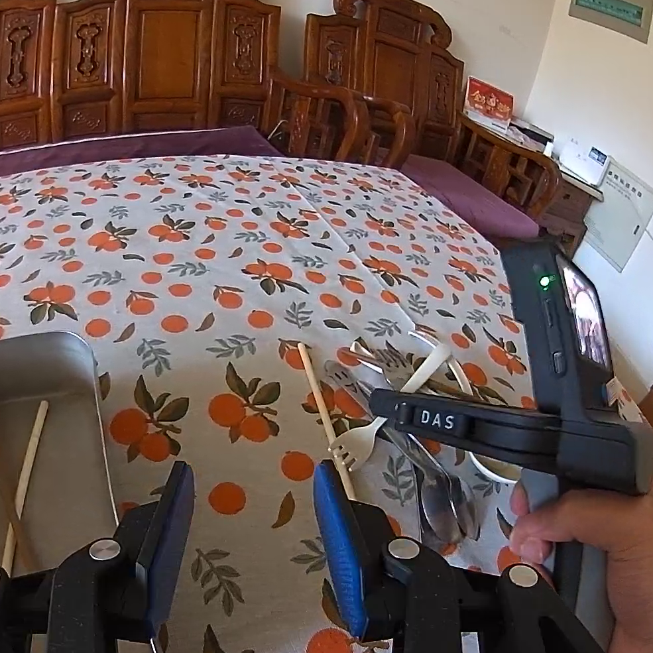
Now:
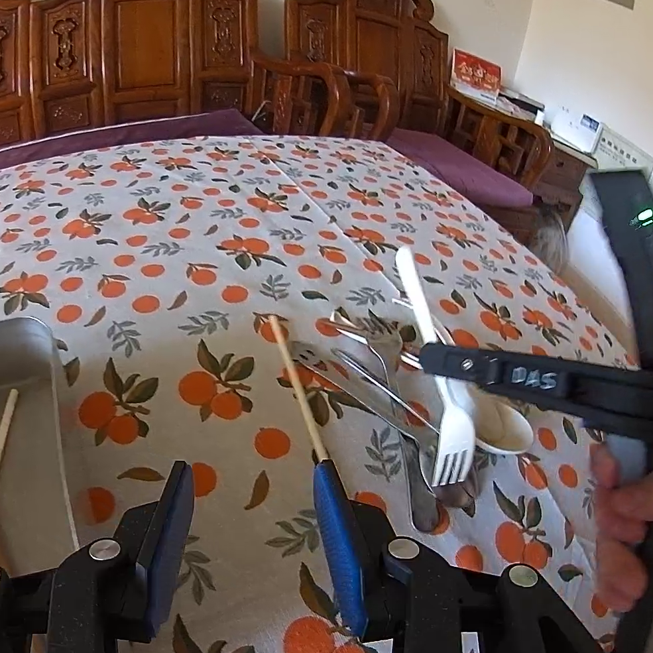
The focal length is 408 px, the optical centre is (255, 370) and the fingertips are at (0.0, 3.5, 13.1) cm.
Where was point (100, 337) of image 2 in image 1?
[130, 354]
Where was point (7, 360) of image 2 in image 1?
[40, 373]
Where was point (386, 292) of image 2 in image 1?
[402, 324]
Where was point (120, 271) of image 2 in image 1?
[148, 288]
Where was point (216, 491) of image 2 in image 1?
[245, 510]
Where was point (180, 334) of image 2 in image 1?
[209, 356]
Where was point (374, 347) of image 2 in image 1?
[389, 379]
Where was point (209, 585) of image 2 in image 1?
[239, 598]
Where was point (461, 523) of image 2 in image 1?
[466, 547]
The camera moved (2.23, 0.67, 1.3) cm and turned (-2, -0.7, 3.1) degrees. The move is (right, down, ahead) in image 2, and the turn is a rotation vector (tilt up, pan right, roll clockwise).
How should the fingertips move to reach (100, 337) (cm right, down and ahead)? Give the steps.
In image 1: (130, 354)
Lens distortion: too large to triangulate
Estimated depth ≈ 28.0 cm
Right of the camera ≈ -11.2 cm
Down from the camera ≈ -2.4 cm
From the fingertips = (right, down, depth) - fingertips = (-11.2, -2.4, 28.0) - (0.0, 3.5, 13.1) = (-11.2, -5.9, 14.9) cm
Between the fingers? no
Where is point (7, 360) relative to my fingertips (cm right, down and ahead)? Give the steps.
In image 1: (40, 373)
Lens distortion: too large to triangulate
Estimated depth ≈ 22.5 cm
Right of the camera ≈ -15.7 cm
Down from the camera ≈ -0.6 cm
From the fingertips = (right, down, depth) - fingertips = (-15.7, -0.6, 22.5) - (0.0, 3.5, 13.1) = (-15.7, -4.1, 9.4) cm
Between the fingers? no
